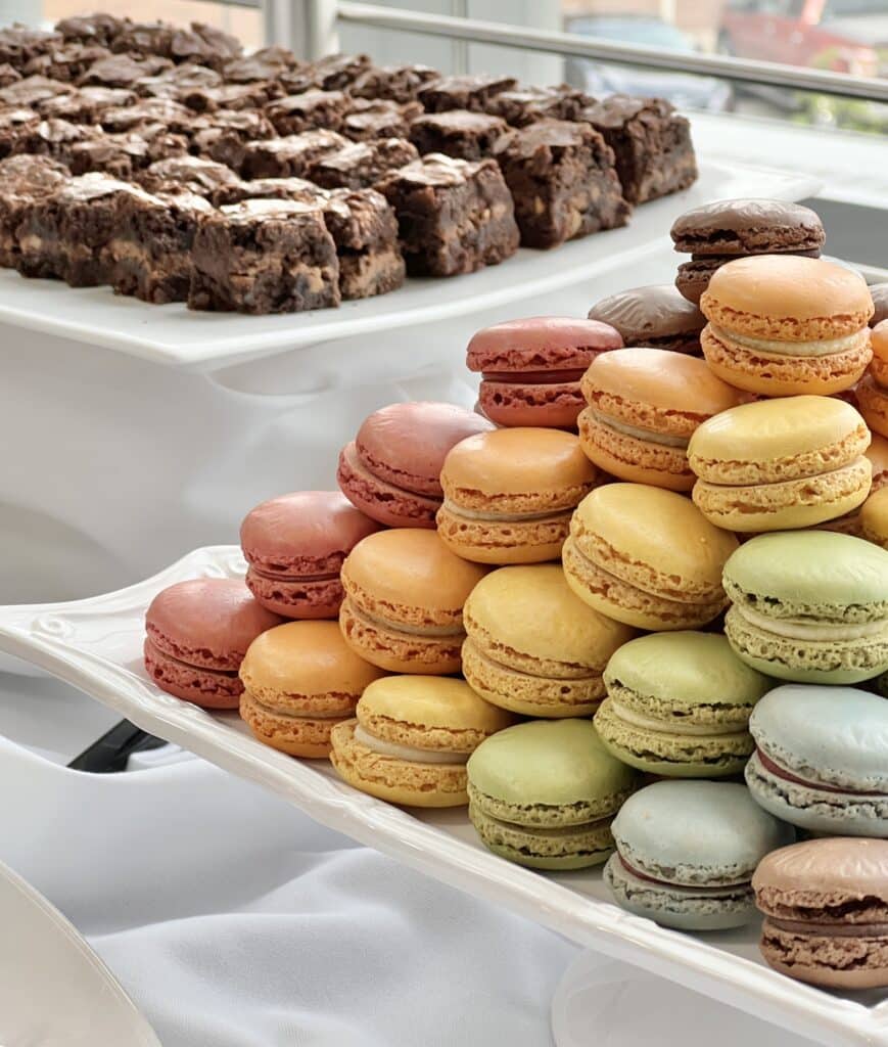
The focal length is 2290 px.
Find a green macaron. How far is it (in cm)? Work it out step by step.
Position in the image: (679, 704)
Edge pixels: (606, 698), (750, 711)
Apparent size = sqrt((750 - 606)^2 + (711 - 698)^2) = 145 px
Physical size ≈ 3.7 cm
Distance = focal length * physical size / apparent size = 2290 * 3.7 / 145 = 58.4 cm
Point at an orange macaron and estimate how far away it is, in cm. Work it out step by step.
Position in the image: (788, 325)
Edge pixels: (704, 313), (868, 334)
Apparent size = sqrt((868 - 704)^2 + (334 - 313)^2) = 165 px
Physical size ≈ 4.3 cm
Distance = focal length * physical size / apparent size = 2290 * 4.3 / 165 = 59.7 cm
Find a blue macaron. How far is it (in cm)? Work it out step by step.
Position in the image: (691, 853)
Edge pixels: (605, 877), (791, 827)
Apparent size = sqrt((791 - 605)^2 + (877 - 827)^2) = 193 px
Physical size ≈ 4.8 cm
Distance = focal length * physical size / apparent size = 2290 * 4.8 / 193 = 57.0 cm
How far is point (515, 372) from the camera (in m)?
0.655
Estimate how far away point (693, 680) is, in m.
0.580
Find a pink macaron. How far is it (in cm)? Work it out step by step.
Position in the image: (403, 460)
Edge pixels: (357, 508), (455, 407)
Apparent size = sqrt((455 - 357)^2 + (508 - 407)^2) = 141 px
Physical size ≈ 4.1 cm
Distance = focal length * physical size / apparent size = 2290 * 4.1 / 141 = 66.6 cm
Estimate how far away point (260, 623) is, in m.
0.686
